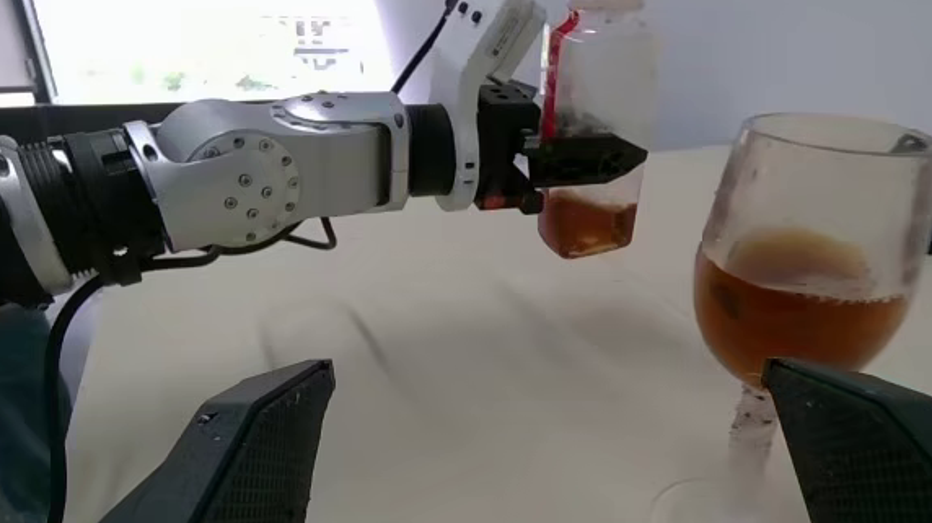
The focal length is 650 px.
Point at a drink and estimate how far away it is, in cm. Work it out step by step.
Pixel: (789, 294)
Opposite edges: (697, 318), (872, 290)
Span in pixels = √((872 − 697)² + (318 − 290)²) = 177 px
Physical span ≈ 5.4 cm
Depth = focal length × physical span ÷ span in pixels = 650 × 5.4 ÷ 177 = 19.8 cm
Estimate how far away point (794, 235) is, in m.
0.188
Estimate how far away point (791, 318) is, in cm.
19.3
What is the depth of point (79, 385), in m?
0.345
